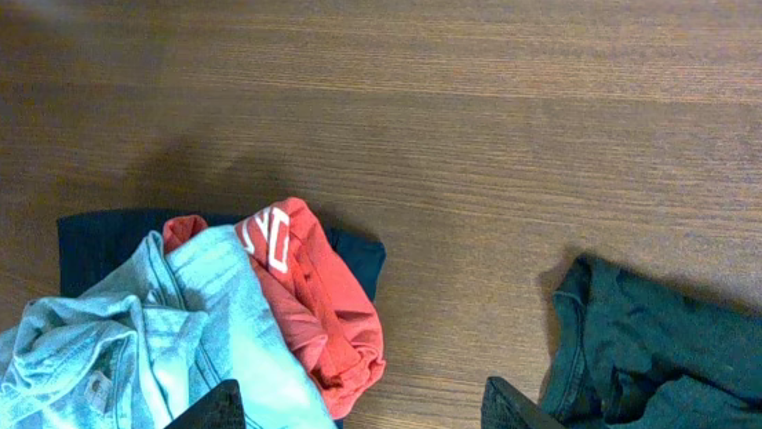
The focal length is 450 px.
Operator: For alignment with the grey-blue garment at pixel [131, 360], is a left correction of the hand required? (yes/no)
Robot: yes
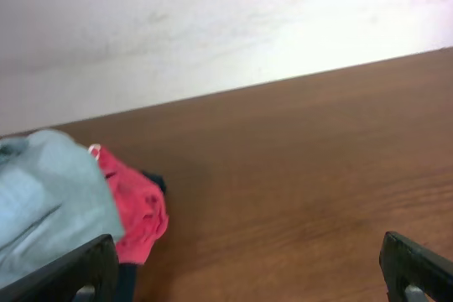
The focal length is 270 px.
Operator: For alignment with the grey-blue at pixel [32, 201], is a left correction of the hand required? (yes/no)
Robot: yes
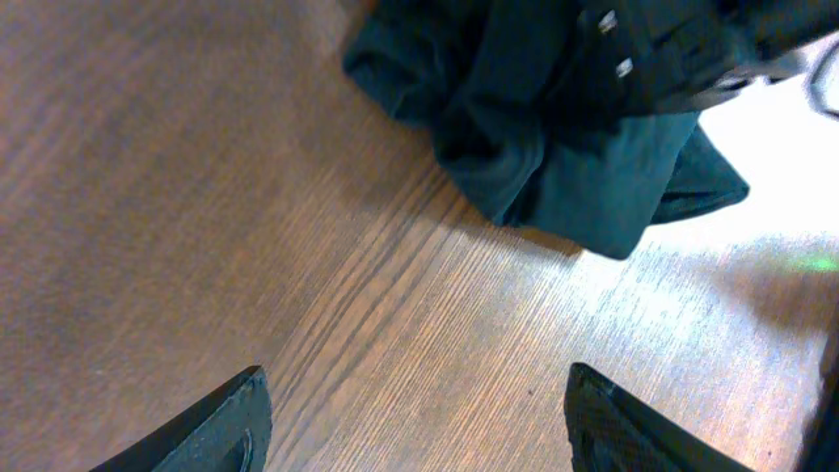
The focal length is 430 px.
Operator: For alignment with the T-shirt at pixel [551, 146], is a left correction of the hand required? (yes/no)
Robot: no
